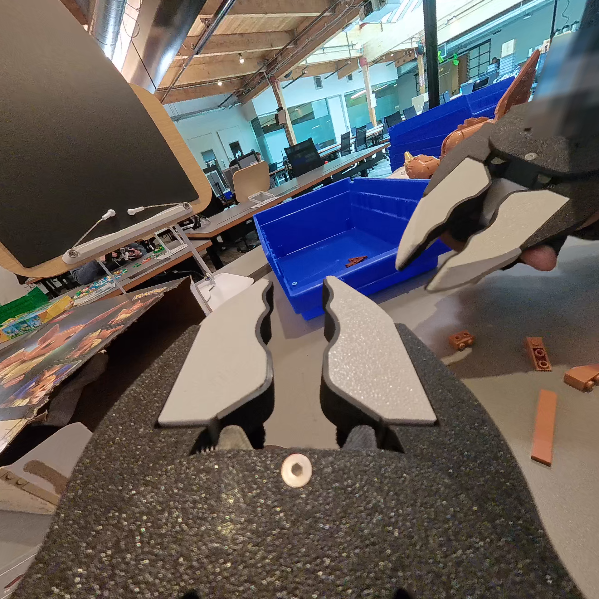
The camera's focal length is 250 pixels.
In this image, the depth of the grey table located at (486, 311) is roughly 23.9 cm.
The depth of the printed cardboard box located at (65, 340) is 31.5 cm.
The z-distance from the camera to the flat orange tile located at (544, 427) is 14.7 cm.
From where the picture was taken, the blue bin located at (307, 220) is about 52.3 cm away.
